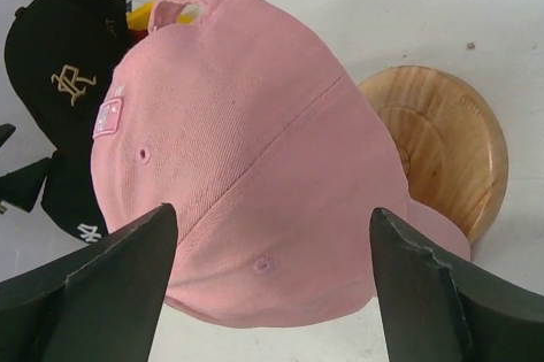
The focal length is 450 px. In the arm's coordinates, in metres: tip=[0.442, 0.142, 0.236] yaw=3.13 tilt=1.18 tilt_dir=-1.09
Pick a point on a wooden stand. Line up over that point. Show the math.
Wooden stand: pixel (446, 148)
Spot straight below the gripper: (531, 209)
Offset right in the image ≈ -0.045 m
Offset up in the image ≈ 0.040 m
Image right, in the arm's axes = (cos(yaw), sin(yaw)) = (cos(3.13), sin(3.13)) = (-1.000, 0.012)
Image up, in the arm's axes = (-sin(yaw), cos(yaw)) = (-0.012, -1.000)
Move = offset right × image right + offset up × image up = -0.045 × (-1.000, 0.012) + 0.040 × (-0.012, -1.000) = (0.045, -0.041) m
Target = tip + move = (0.442, 0.142) + (0.045, -0.041) = (0.487, 0.101) m
Length of the move = √(0.045² + (-0.041)²) = 0.061 m
Lined up before moving (within 0.02 m)? 0.061 ≥ 0.02, so no
